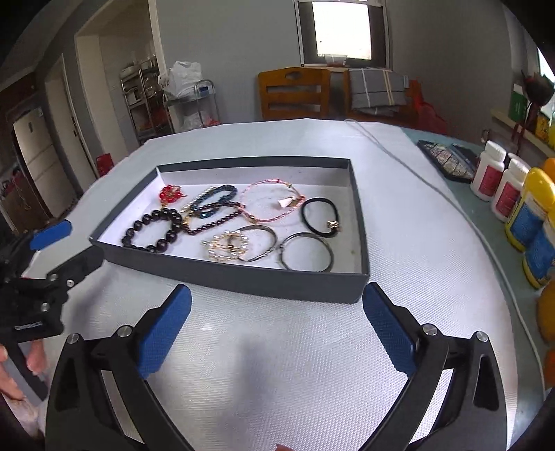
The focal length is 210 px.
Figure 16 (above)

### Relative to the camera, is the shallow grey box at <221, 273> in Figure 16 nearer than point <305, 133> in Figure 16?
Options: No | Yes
Yes

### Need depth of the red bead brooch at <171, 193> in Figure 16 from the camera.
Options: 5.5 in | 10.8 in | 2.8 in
10.8 in

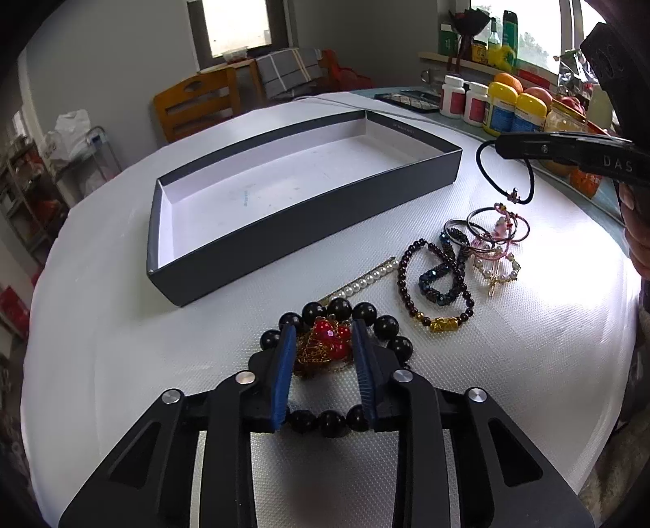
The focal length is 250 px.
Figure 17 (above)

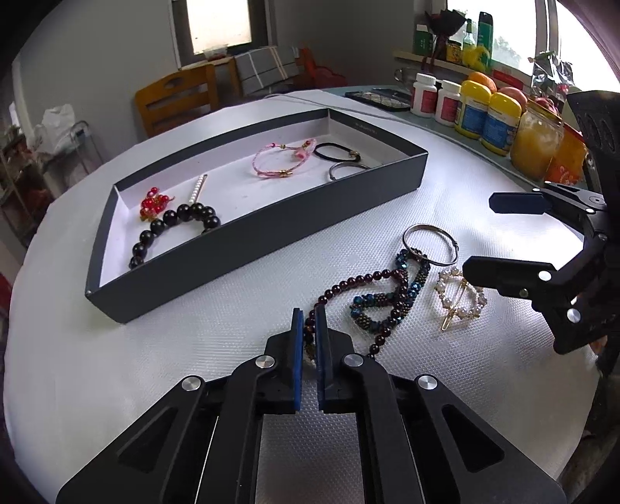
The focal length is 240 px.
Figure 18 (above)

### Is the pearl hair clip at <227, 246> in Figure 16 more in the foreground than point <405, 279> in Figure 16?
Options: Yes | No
No

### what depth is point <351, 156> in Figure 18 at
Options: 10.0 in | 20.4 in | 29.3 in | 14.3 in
10.0 in

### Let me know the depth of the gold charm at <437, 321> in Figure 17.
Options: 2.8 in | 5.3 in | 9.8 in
5.3 in

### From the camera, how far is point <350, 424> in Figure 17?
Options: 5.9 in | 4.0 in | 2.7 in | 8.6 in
4.0 in

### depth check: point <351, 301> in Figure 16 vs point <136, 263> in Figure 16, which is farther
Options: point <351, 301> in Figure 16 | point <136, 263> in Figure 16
point <136, 263> in Figure 16

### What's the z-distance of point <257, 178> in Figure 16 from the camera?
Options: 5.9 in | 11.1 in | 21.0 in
11.1 in

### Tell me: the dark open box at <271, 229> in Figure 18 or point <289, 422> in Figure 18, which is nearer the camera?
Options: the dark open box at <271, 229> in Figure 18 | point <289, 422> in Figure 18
point <289, 422> in Figure 18

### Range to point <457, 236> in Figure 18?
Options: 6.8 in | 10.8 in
6.8 in

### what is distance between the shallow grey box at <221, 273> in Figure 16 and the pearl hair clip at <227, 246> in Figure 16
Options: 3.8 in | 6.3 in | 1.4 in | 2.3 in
2.3 in

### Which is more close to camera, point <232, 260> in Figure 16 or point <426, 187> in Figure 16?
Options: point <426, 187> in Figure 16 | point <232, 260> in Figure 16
point <232, 260> in Figure 16

